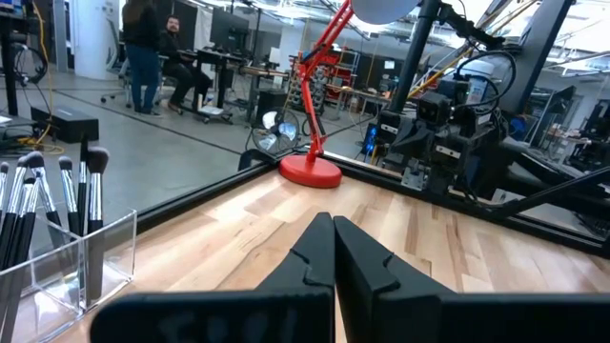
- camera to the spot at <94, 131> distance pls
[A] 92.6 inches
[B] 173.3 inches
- A
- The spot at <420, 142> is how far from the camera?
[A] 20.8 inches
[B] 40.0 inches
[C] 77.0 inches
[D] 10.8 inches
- A
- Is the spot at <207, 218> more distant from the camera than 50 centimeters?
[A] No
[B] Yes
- A
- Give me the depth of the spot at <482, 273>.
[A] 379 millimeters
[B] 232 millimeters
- A
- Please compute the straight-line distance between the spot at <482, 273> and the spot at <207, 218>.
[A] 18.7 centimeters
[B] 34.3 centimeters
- B
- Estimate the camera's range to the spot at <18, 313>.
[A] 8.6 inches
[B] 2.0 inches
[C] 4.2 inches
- A
